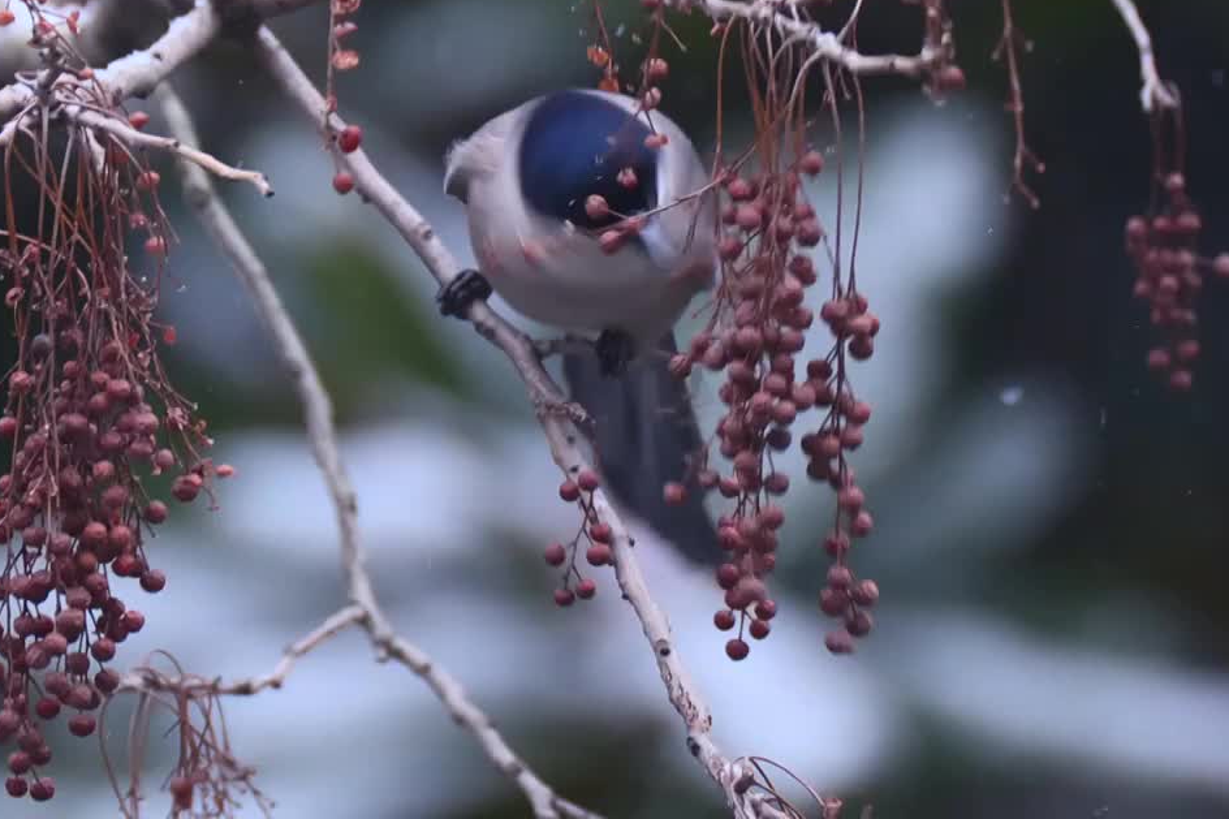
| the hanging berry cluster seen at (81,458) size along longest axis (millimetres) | 226 |
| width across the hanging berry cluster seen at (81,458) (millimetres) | 78 |
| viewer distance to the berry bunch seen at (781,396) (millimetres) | 761 |
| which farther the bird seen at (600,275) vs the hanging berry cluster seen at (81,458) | bird |
